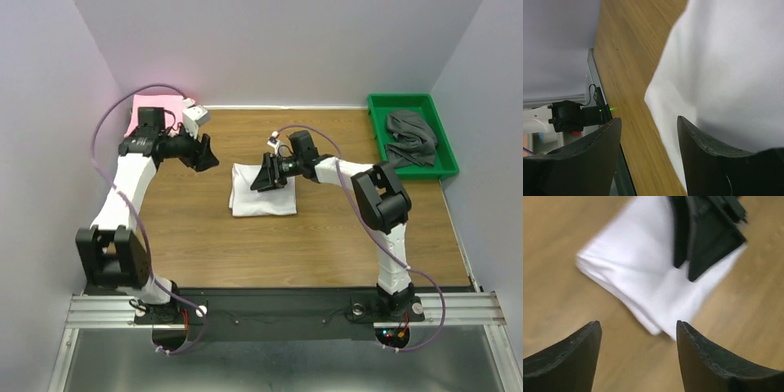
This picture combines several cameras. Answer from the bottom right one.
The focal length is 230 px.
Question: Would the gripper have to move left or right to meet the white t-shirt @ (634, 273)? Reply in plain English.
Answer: Confirmed: left.

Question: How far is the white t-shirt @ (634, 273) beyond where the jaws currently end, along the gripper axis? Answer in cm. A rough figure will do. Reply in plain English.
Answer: Roughly 16 centimeters ahead of the tips.

